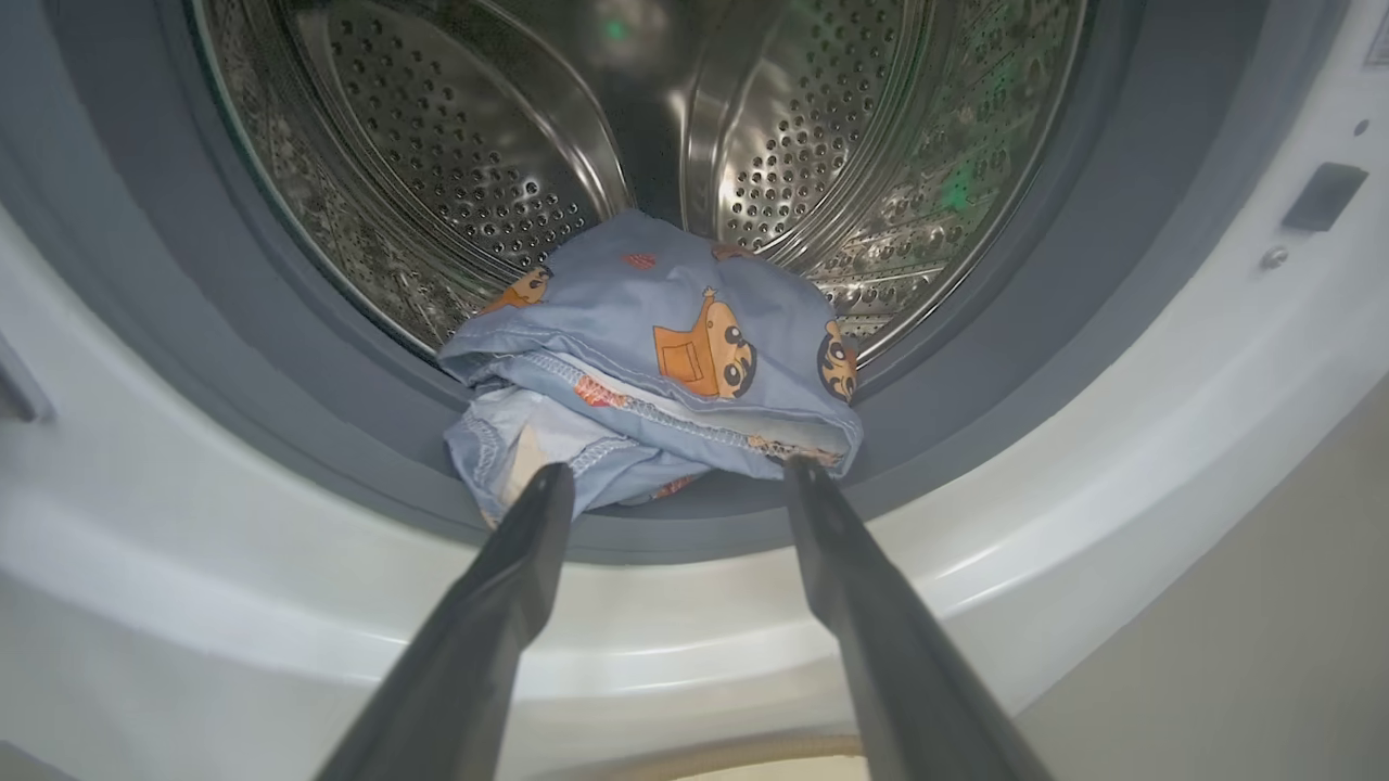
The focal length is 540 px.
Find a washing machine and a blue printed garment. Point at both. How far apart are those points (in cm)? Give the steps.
Washing machine: at (1063, 180), depth ≈ 21.2 cm
Blue printed garment: at (653, 361), depth ≈ 20.9 cm
Gap in the image plane ≈ 18.0 cm
Depth gap = 21.2 − 20.9 = 0.3 cm
Total distance = √(gap in the image plane² + depth gap²) = √(18.0² + 0.3²) = 18.0 cm
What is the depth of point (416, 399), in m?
0.202
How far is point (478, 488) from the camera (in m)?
0.176
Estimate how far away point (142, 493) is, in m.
0.149
